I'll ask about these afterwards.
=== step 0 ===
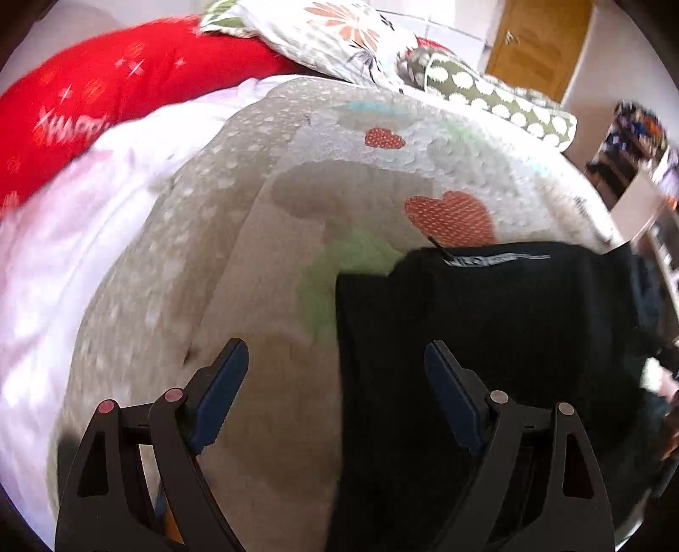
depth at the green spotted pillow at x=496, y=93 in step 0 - 14.0 inches.
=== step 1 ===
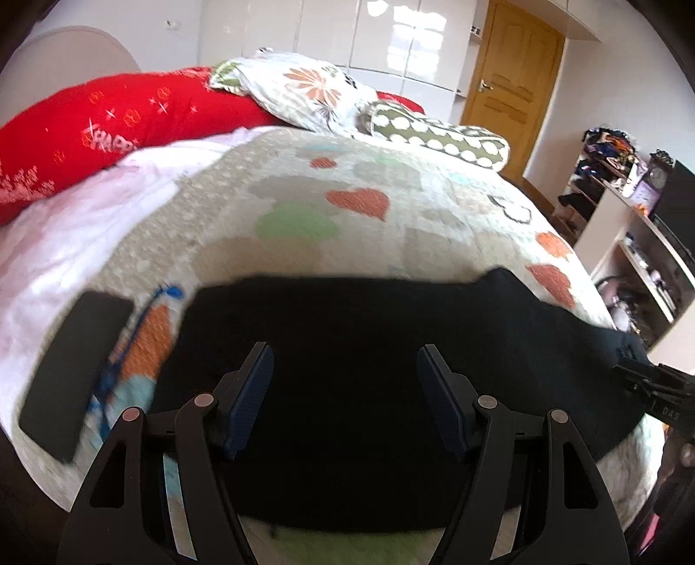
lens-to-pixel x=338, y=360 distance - 6.2 inches.
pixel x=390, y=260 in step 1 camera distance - 10.8 inches.
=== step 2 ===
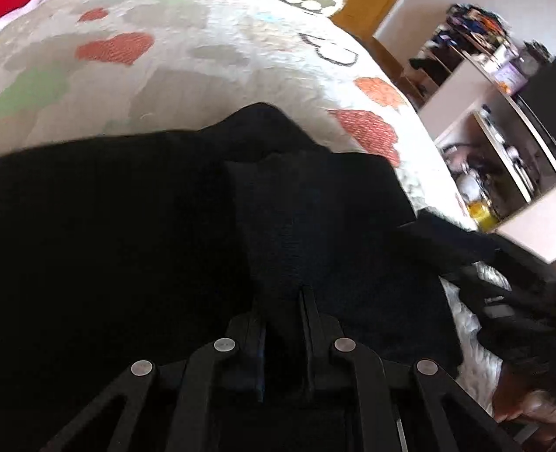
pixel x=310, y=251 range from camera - 5.7 inches.
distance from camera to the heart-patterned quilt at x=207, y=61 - 9.6 inches.
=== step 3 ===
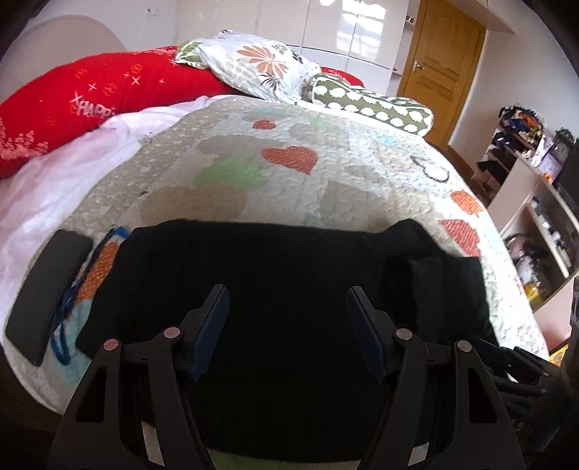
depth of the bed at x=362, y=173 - 13.5 inches.
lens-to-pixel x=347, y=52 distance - 56.1 inches.
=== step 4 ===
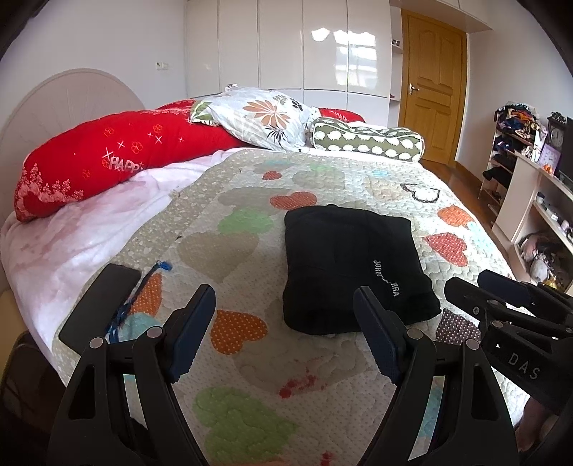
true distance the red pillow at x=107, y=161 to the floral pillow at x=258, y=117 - 20.5 inches.
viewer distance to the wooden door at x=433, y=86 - 72.9 inches.
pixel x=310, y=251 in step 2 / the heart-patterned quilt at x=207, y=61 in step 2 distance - 9.2 inches.
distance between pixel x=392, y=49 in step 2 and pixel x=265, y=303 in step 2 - 122.6 inches.
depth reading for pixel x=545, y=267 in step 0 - 7.2 inches.
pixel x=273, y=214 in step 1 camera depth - 12.2 inches.
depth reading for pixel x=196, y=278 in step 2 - 4.8 inches.
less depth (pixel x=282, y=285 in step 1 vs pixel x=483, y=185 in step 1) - Pixel x=282, y=285 in step 1.
